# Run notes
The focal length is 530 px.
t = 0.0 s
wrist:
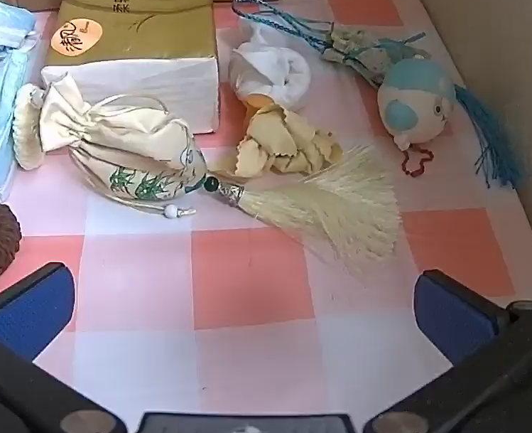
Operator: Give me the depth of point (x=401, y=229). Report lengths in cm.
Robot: 27.6 centimetres
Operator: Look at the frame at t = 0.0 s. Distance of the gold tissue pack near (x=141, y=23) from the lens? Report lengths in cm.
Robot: 27.1 centimetres
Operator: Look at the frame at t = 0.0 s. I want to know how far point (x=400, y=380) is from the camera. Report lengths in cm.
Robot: 22.9 centimetres
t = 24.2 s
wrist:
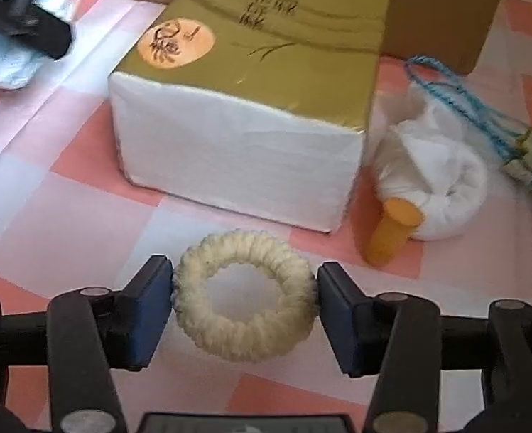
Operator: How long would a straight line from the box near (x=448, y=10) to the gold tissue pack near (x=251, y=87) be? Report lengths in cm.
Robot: 14.8 centimetres
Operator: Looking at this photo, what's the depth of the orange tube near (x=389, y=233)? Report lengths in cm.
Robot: 19.2 centimetres
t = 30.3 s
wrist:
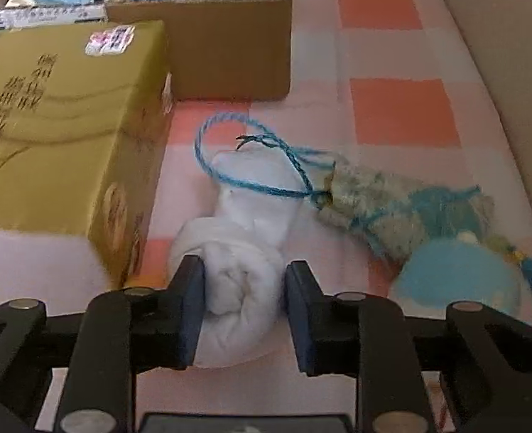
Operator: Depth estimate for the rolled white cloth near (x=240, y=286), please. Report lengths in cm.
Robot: 13.4 centimetres
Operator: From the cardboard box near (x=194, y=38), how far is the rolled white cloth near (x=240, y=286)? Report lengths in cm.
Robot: 15.9 centimetres
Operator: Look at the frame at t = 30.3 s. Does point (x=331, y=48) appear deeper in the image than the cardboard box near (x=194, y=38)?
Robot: yes
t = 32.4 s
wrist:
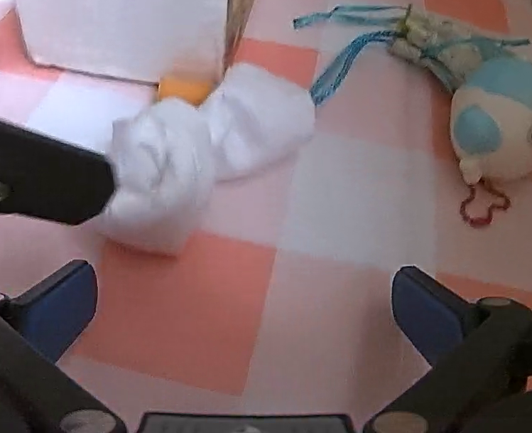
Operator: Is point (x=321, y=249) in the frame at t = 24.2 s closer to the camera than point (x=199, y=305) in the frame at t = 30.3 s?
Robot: no
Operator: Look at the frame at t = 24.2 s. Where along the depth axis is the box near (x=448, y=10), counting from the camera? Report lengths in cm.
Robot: 26.0 centimetres
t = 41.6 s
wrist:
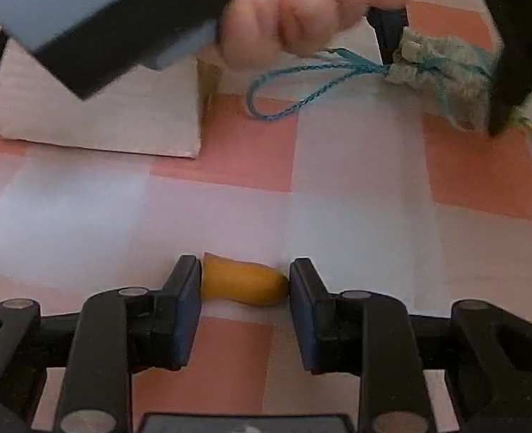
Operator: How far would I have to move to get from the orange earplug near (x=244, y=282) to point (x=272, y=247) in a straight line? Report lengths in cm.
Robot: 2.6 centimetres
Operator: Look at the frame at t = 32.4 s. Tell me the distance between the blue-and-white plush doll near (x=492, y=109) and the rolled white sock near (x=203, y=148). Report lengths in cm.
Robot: 10.6 centimetres
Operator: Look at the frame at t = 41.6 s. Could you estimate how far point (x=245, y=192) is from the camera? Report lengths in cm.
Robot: 19.9 centimetres
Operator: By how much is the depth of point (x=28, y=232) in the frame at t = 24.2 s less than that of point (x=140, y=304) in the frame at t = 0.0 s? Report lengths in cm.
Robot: 4.1 centimetres
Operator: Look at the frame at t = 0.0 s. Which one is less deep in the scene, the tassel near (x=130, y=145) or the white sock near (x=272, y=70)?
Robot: the tassel
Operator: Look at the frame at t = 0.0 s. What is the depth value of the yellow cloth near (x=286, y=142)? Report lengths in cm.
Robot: 27.3 centimetres
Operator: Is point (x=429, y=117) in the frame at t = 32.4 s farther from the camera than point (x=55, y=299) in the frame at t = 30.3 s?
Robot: yes
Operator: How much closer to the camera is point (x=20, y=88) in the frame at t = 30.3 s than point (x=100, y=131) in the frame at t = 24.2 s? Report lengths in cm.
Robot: 4.2 centimetres
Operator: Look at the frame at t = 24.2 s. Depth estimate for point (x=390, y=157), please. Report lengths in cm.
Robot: 21.0 centimetres
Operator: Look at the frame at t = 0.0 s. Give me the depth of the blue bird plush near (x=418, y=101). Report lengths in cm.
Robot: 28.2 centimetres
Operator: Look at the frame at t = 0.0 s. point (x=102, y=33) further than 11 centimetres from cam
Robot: yes
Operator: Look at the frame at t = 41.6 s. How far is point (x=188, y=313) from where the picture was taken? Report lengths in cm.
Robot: 11.2 centimetres
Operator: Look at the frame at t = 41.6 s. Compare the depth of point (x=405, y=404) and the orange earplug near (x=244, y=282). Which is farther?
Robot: the orange earplug near (x=244, y=282)
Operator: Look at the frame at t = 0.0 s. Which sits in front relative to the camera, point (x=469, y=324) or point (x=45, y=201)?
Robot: point (x=469, y=324)
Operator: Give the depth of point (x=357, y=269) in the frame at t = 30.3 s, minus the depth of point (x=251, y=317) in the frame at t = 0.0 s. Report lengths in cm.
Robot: -3.2 centimetres
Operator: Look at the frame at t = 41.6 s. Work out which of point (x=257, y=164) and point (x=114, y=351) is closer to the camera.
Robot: point (x=114, y=351)
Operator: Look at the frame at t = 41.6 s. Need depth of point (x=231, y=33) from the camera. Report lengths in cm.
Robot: 10.1 centimetres
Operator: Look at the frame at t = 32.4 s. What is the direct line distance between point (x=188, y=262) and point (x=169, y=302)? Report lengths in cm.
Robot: 1.5 centimetres
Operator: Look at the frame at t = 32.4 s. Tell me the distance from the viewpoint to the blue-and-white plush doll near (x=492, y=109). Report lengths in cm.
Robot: 18.0 centimetres
